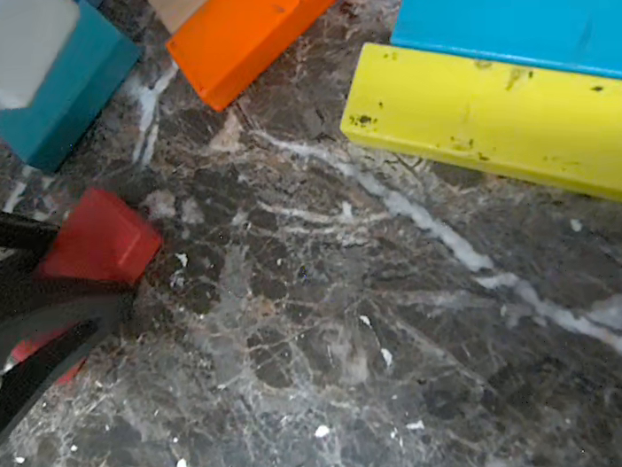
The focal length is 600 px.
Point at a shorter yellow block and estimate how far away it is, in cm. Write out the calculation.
Pixel: (541, 125)
Opposite edges: (492, 172), (513, 65)
Size in pixels = √((513 - 492)² + (172 - 65)²) = 109 px
True size ≈ 3.0 cm
Depth = focal length × true size / size in pixels = 600 × 3.0 / 109 = 16.5 cm
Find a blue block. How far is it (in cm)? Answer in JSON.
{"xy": [612, 26], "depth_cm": 16.8}
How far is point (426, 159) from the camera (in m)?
0.193
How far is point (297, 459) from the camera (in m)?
0.184
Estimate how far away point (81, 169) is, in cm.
23.9
